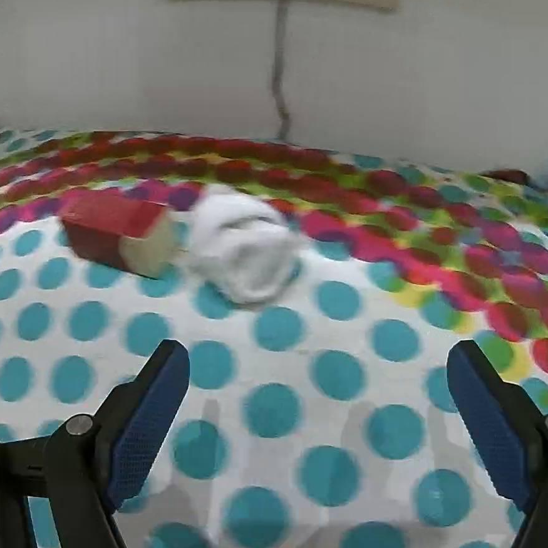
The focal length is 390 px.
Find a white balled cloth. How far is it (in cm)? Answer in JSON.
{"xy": [244, 249], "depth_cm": 16.8}
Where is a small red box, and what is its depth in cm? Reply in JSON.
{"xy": [113, 233], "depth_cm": 17.0}
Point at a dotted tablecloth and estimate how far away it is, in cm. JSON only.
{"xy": [319, 381], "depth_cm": 15.5}
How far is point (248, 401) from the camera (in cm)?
14.5
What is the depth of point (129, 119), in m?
0.30
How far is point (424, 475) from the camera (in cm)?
12.5
